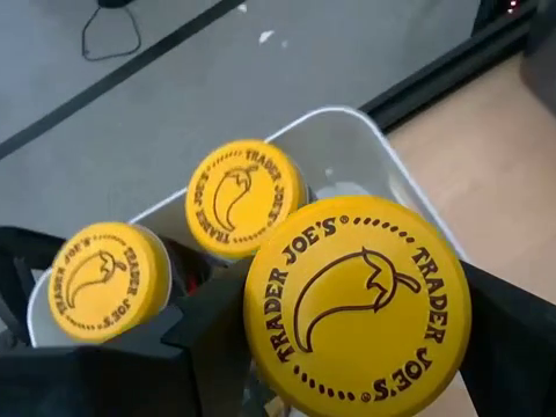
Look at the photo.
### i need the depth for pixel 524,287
~206 mm

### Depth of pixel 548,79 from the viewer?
~218 mm

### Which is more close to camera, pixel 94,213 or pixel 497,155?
Pixel 497,155

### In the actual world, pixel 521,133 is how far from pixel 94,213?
~1393 mm

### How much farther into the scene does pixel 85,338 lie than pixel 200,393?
~84 mm

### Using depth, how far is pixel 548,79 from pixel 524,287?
~130 mm

